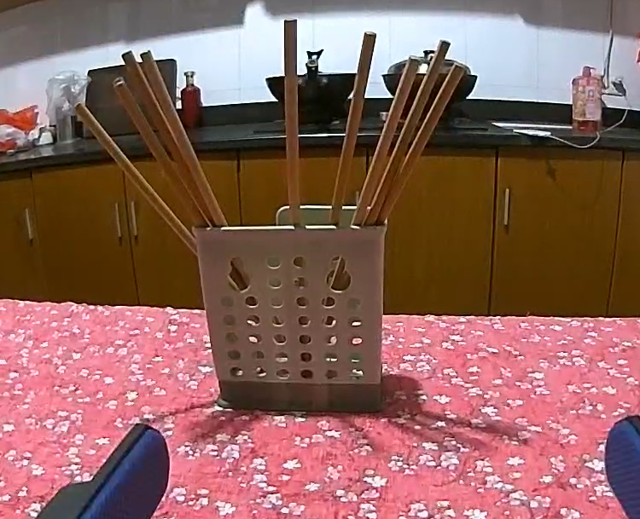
Input: checking depth order, the spot at (253, 2) or the spot at (225, 244) nearer the camera?
Output: The spot at (225, 244)
Input: I'm trying to tell which is farther from the camera, the spot at (586, 392) or the spot at (400, 159).
Output: The spot at (586, 392)
Input: Give an estimate of the distance between the spot at (225, 244) and the spot at (253, 2). (Unit: cm)
Output: 185.7 cm
Input: What is the distance between the camera and the spot at (573, 43), in cm?
Output: 180.9 cm
Input: How long would a straight line from the spot at (194, 261) to the spot at (586, 392) be, in cm?
Output: 137.4 cm
Input: Which is closer to where the photo was taken from, the spot at (430, 345) or the spot at (194, 261)?
Output: The spot at (430, 345)
